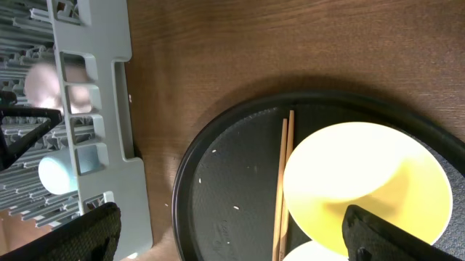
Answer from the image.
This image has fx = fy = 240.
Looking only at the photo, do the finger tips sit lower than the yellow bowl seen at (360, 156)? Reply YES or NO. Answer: YES.
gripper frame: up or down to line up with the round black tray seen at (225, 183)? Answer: You'd move down.
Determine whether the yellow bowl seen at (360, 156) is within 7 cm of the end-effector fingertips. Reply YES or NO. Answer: NO
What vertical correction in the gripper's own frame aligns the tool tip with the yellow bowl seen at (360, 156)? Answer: Move 4.0 cm down.
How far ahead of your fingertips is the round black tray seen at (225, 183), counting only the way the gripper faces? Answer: The round black tray is 18.0 cm ahead.
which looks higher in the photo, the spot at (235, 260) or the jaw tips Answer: In the photo, the jaw tips appear higher than the spot at (235, 260).
